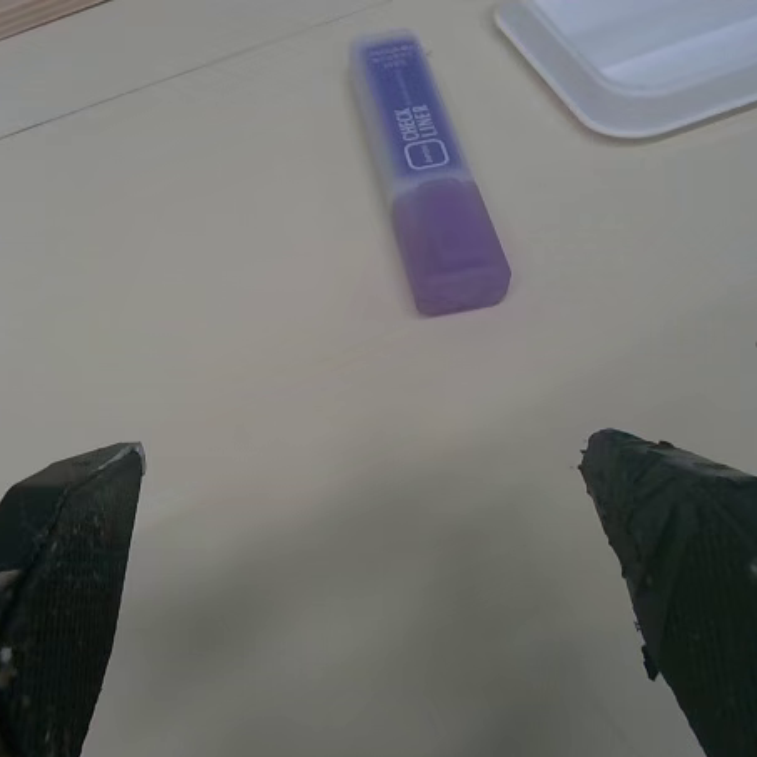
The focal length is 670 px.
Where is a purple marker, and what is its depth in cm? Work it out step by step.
Position in the image: (426, 176)
Edges: (382, 186), (465, 161)
Size in the image = √((465 − 382)² + (186 − 161)²) = 87 px
Real size ≈ 2.5 cm
Distance = focal length × real size / size in the image = 670 × 2.5 / 87 = 19.3 cm
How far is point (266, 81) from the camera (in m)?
0.249
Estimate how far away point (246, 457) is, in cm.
16.6
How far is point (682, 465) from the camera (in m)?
0.082
